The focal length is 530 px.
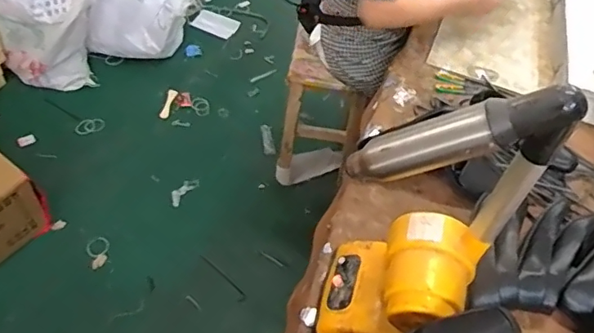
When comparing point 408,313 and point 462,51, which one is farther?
point 462,51

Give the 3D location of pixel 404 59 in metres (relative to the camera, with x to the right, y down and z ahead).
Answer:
(0.254, -0.255, 1.247)

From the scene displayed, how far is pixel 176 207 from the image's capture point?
5.925ft

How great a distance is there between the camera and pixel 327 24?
1399 millimetres

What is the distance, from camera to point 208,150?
1.986m

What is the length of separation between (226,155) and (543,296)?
129.4 centimetres

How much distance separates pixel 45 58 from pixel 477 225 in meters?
1.789

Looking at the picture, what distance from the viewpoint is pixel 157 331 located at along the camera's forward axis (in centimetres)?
160.1

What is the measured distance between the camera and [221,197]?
1.833m

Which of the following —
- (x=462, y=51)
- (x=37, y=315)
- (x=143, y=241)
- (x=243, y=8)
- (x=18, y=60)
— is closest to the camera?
(x=462, y=51)

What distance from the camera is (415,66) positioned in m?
1.236

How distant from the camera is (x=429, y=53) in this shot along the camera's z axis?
1262mm

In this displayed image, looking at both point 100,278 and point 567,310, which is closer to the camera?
point 567,310

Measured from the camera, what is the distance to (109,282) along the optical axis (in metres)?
1.652

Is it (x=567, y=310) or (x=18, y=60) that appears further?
(x=18, y=60)

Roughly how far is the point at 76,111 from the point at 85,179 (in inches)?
11.87

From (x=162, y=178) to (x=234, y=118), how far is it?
374mm

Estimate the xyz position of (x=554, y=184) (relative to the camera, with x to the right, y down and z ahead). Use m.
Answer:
(0.512, 0.033, 1.068)

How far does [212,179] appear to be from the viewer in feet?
6.160

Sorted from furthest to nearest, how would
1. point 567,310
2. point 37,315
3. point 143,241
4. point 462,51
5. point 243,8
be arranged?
1. point 243,8
2. point 143,241
3. point 37,315
4. point 462,51
5. point 567,310

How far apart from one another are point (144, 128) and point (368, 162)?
5.011ft

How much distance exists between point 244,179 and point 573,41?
1120 millimetres

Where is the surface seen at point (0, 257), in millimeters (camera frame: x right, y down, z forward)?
(-902, 274, 1625)
